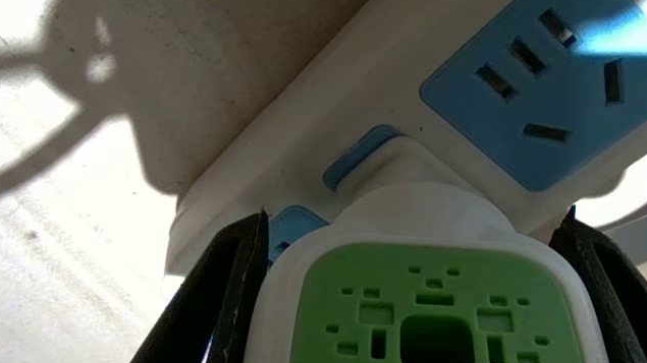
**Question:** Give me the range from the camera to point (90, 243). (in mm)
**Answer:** 185 mm

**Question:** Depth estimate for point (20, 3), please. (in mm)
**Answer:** 140 mm

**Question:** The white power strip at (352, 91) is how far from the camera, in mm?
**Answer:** 133 mm

